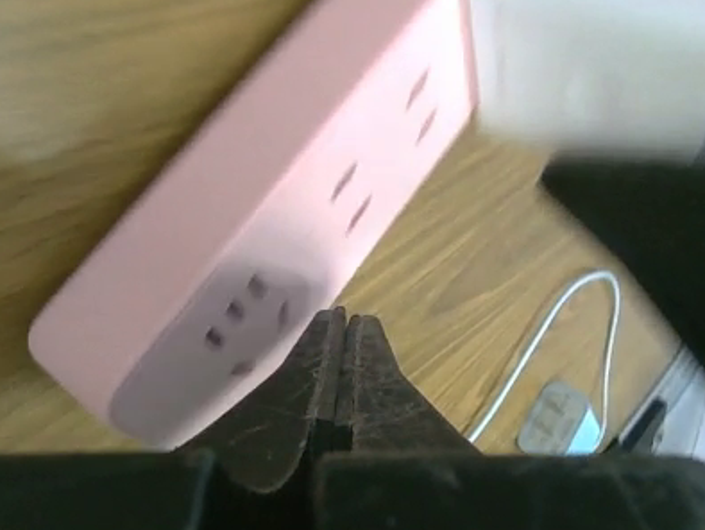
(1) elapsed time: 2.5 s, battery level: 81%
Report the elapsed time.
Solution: The elapsed time is 2.5 s.
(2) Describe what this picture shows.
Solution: A dark gripper is in front of a pink power strip on a wooden surface, with a white cable and a small pale block nearby.
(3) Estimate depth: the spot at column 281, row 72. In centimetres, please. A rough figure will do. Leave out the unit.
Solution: 15
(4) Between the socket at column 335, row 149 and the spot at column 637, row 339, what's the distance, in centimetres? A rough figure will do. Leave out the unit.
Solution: 43
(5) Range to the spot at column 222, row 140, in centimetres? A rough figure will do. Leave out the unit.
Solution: 14
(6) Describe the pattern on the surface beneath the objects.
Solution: The surface has a brown wood-grain pattern with streaky lines.
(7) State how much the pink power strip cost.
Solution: Can't tell the price from a photo.
